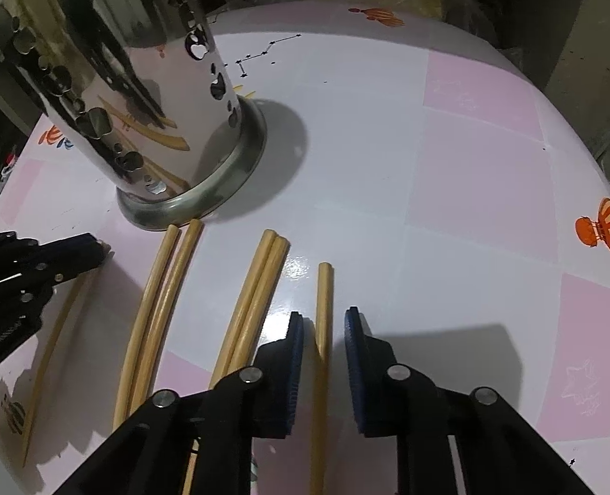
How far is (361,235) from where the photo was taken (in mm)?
143

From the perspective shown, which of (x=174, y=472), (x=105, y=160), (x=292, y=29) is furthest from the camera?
(x=292, y=29)

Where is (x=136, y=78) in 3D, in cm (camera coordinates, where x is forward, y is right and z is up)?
(8.6, -6.9, 6.8)

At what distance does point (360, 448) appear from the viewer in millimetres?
105

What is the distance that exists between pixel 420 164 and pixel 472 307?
3.40 inches

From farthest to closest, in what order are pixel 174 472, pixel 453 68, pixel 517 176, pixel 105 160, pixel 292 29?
pixel 292 29, pixel 453 68, pixel 517 176, pixel 105 160, pixel 174 472

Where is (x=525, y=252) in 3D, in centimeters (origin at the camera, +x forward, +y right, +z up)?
(12.5, 12.1, -0.2)

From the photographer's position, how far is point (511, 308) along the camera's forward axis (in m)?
0.12

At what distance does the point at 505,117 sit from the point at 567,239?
10.1 cm

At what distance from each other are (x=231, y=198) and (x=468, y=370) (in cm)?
15.6

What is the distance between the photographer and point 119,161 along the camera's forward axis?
11.6 cm

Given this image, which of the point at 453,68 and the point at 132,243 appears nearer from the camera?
the point at 132,243

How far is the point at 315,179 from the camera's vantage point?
160 millimetres

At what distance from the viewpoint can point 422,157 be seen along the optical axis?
155mm

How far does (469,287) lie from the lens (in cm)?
12.4

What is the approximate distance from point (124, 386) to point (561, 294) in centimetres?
25.1

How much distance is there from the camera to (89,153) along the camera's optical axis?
11.0 cm

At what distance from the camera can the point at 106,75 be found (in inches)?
2.98

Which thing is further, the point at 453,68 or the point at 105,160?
the point at 453,68

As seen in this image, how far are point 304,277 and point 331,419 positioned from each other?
69mm

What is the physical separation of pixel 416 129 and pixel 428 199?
0.05 meters

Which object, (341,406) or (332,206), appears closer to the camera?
(341,406)

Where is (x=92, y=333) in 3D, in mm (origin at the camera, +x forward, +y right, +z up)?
(145, -141, -55)
